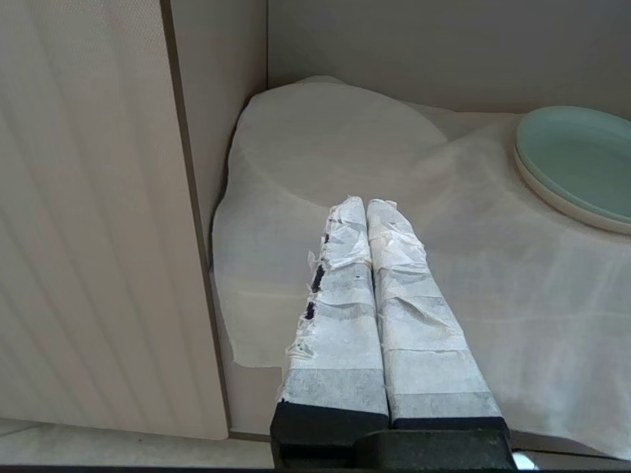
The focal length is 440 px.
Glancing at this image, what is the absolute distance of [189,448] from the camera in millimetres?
677

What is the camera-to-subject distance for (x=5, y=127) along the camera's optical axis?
307mm

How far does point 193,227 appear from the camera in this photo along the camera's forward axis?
0.354 metres

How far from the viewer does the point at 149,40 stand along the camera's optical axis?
0.260m

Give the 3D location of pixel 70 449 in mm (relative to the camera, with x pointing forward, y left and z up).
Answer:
(671, 369, -322)

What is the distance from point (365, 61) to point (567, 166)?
11.84 inches

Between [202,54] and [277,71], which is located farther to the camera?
[277,71]

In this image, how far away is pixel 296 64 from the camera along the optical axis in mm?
628

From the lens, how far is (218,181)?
16.33 inches

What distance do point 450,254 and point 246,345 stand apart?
0.777 ft

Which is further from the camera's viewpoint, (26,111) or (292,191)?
(292,191)

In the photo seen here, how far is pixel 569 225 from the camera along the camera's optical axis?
0.413 m

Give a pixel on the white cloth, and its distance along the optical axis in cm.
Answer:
[571, 317], 40.8 cm

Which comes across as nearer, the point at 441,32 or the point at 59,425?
the point at 441,32

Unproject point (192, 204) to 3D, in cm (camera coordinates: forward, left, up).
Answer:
(34.1, 9.3, 2.5)

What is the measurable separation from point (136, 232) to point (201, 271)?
0.062 meters

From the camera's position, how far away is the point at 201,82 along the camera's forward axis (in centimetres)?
33.4

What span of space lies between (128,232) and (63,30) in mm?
156

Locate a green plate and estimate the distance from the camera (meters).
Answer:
(608, 169), 0.476 meters
